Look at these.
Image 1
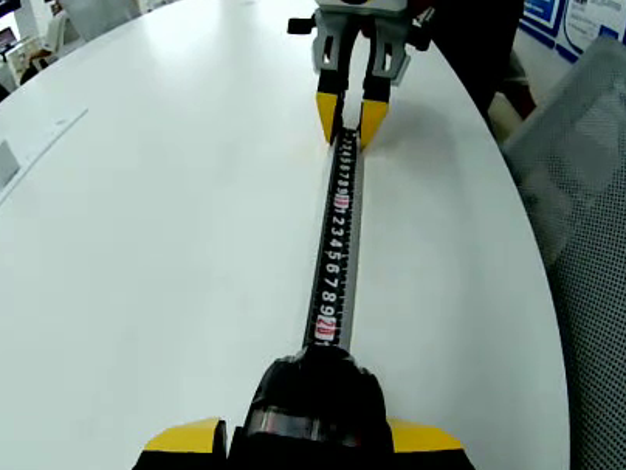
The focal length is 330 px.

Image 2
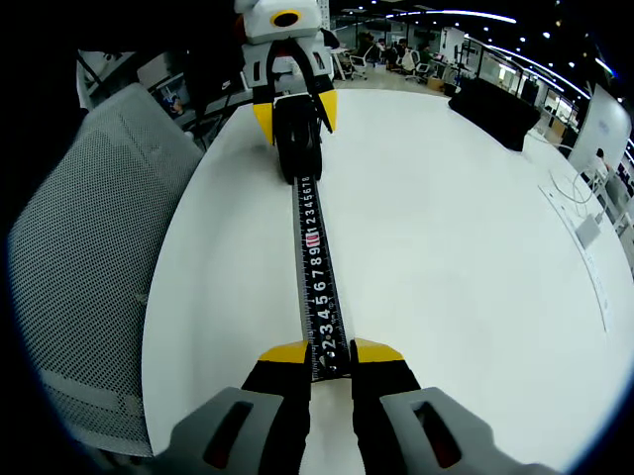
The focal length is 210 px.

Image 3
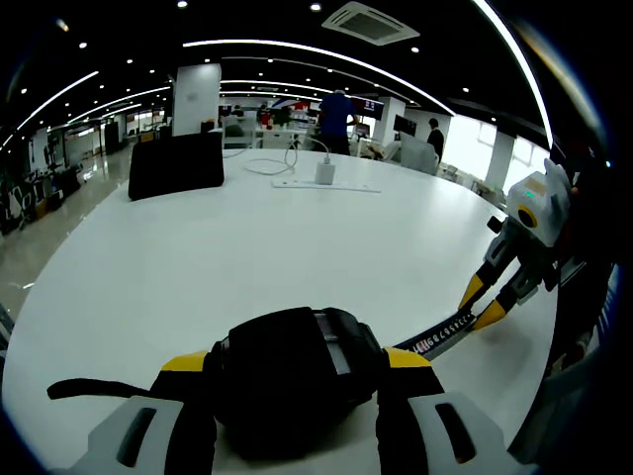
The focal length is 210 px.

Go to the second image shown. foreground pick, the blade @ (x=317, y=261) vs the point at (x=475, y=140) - the blade @ (x=317, y=261)
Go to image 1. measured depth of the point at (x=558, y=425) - 13.8 cm
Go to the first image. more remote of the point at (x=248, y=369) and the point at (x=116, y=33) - the point at (x=116, y=33)
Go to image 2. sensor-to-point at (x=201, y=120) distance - 82.1 cm
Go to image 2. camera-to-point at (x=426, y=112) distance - 36.0 cm
